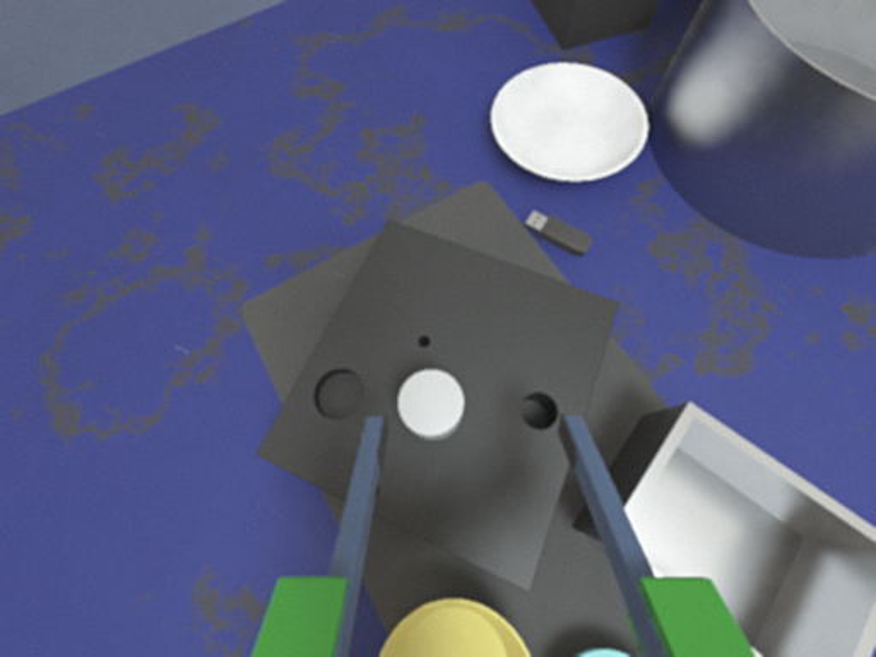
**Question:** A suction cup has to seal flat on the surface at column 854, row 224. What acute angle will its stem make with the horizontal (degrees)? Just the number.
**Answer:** 1

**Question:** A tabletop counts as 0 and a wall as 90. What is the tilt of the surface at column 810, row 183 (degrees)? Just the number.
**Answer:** 89

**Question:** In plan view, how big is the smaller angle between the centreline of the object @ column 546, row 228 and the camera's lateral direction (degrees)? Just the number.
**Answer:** 34

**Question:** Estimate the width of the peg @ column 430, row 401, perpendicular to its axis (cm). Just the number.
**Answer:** 3

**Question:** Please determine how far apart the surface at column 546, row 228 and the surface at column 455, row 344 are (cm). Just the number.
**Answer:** 11

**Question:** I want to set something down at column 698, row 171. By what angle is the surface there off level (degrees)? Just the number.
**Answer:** 89

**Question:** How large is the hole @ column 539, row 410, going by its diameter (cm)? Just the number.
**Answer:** 2

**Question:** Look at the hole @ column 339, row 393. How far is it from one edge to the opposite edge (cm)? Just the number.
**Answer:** 3

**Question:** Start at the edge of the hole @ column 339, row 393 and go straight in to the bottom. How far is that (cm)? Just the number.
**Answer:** 1

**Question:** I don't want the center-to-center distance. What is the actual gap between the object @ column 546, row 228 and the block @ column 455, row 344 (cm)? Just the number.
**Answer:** 4

